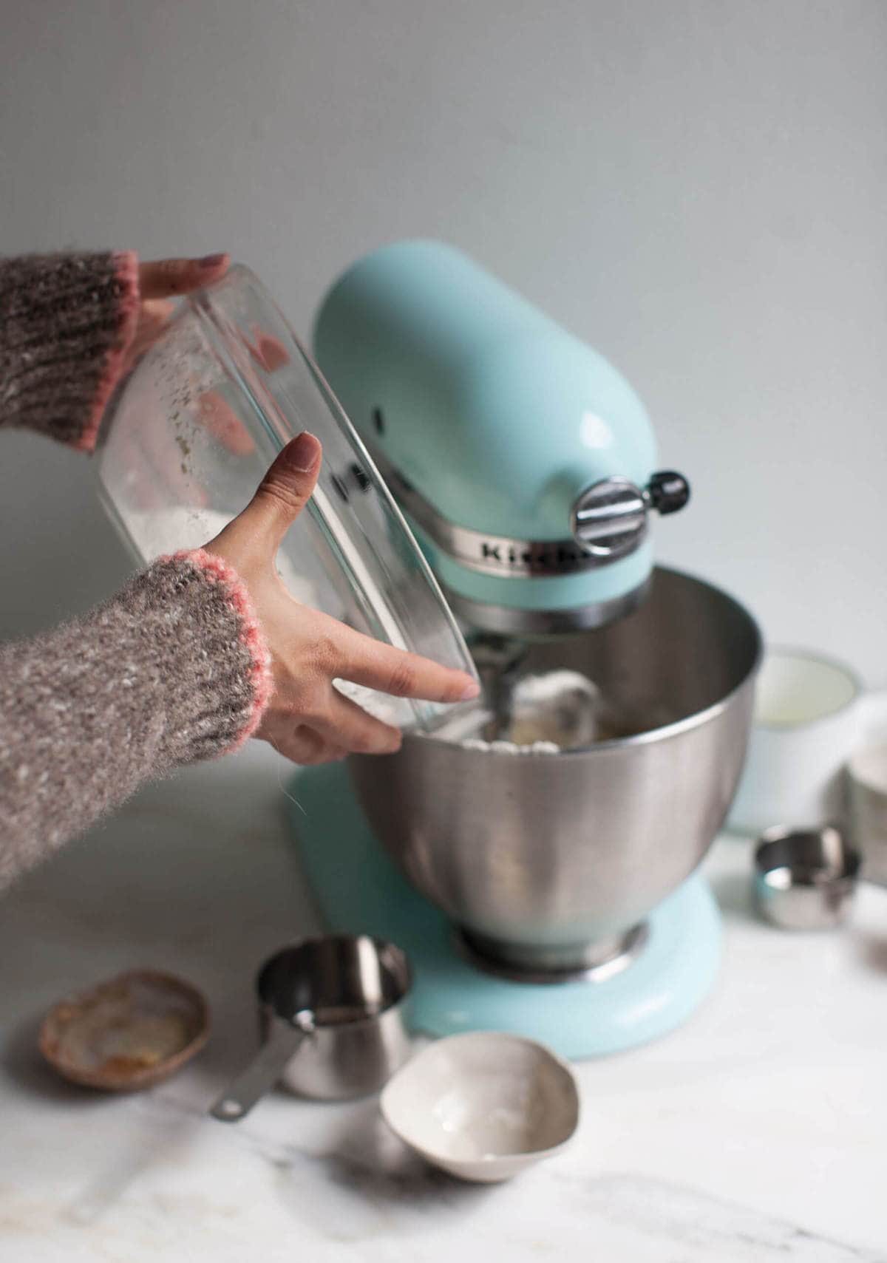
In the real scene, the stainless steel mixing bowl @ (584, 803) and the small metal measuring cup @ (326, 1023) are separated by 21cm, point to point.
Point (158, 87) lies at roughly 113cm from the camera.
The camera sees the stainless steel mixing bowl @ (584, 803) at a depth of 98cm.
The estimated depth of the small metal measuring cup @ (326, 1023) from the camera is 109cm.
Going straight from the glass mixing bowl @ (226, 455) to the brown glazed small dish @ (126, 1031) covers 34cm.
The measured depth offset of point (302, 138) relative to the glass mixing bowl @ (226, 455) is 25cm.
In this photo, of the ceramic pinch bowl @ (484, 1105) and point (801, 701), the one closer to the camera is the ceramic pinch bowl @ (484, 1105).
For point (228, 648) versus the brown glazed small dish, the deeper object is the brown glazed small dish.
